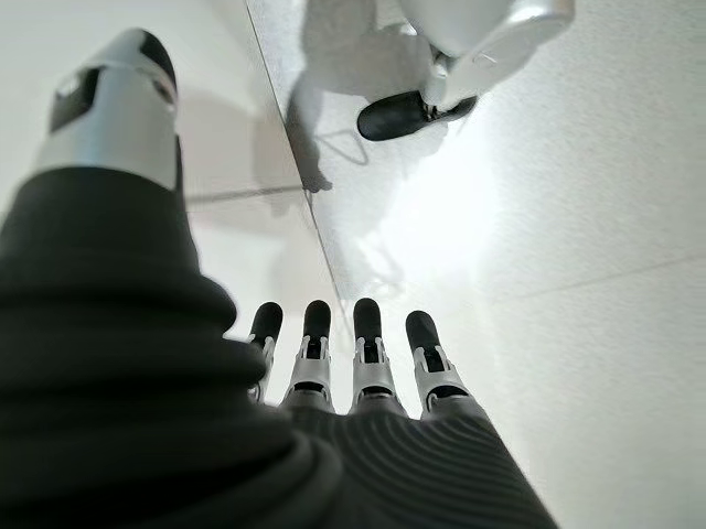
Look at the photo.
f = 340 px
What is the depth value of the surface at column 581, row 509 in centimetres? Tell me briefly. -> Depth: 63.3 centimetres.
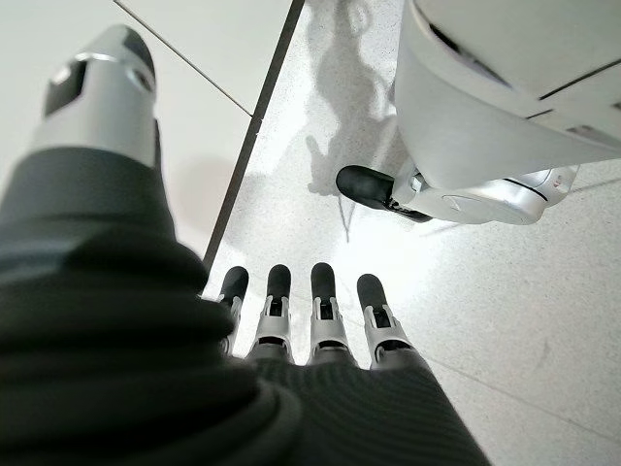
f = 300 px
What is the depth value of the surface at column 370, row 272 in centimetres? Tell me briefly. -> Depth: 56.1 centimetres.
